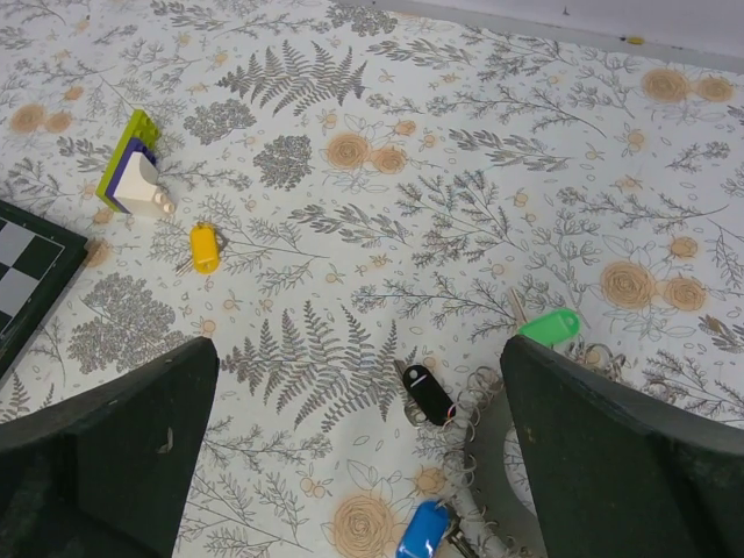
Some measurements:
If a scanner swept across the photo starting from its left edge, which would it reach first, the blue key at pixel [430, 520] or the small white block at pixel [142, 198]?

The small white block.

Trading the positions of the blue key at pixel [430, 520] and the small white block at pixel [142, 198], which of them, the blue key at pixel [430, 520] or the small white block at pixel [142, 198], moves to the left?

The blue key.

